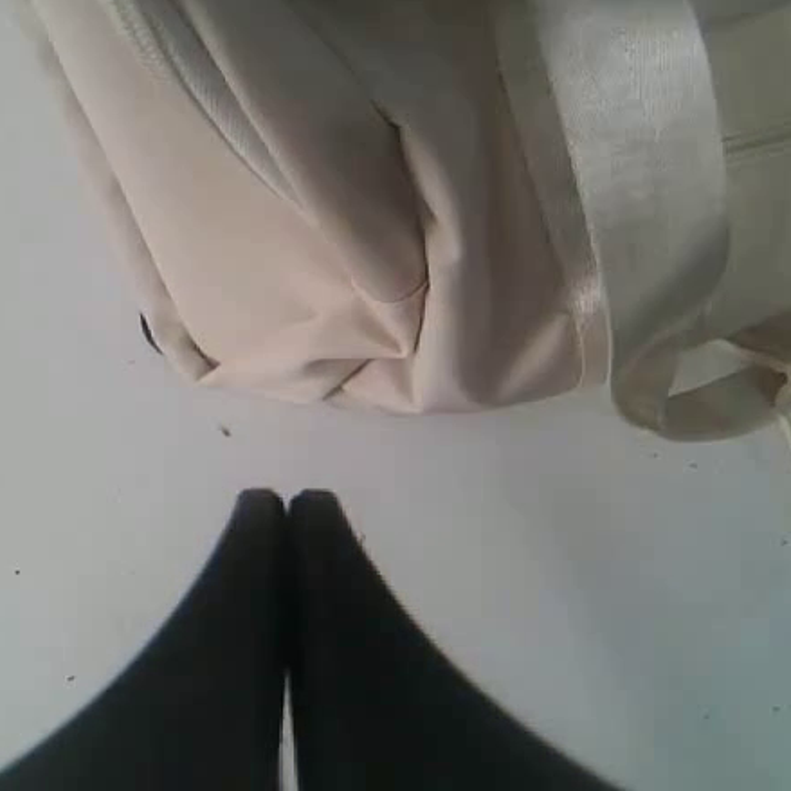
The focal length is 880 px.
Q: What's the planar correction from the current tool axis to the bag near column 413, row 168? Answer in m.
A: Right 0.031 meters and up 0.031 meters
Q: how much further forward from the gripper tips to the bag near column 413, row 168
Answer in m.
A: 0.111 meters
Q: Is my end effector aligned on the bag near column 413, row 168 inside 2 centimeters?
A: No
